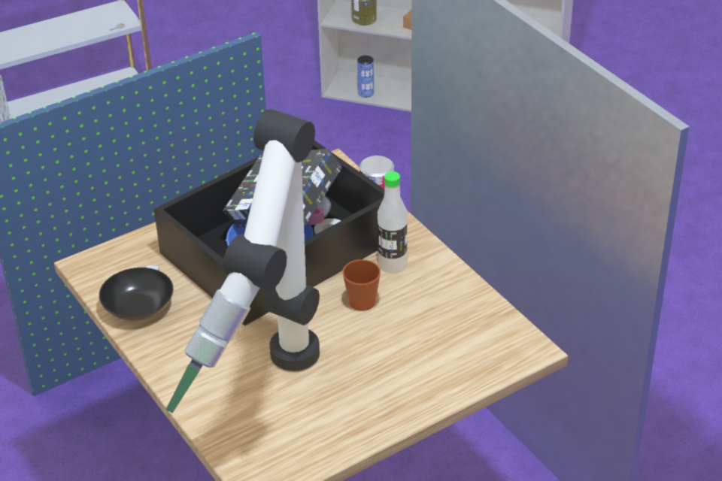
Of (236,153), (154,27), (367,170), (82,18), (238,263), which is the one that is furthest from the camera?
(154,27)

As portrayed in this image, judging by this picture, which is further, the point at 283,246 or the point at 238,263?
the point at 283,246

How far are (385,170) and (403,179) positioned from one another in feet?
4.300

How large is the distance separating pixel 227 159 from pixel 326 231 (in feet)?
2.651

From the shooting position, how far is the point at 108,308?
9.696 ft

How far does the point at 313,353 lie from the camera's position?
2.830 m

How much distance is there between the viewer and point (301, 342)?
9.251 ft

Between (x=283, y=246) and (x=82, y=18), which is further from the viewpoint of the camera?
(x=82, y=18)

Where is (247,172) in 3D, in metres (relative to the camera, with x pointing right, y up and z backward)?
(-0.244, 0.146, -3.152)

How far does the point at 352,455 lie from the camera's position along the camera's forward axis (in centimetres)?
267.0

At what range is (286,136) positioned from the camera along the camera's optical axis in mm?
2505

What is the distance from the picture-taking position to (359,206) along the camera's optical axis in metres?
3.162

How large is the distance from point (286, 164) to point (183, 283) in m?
0.626

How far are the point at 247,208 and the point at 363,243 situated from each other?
0.828 feet

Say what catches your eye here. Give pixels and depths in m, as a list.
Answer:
- bottle (392, 228): 2.974 m
- bowl (136, 293): 3.013 m

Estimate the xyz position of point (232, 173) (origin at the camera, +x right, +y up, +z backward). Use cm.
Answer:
(-27.4, 14.3, -312.8)

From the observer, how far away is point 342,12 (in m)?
4.669

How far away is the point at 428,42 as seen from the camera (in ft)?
10.801
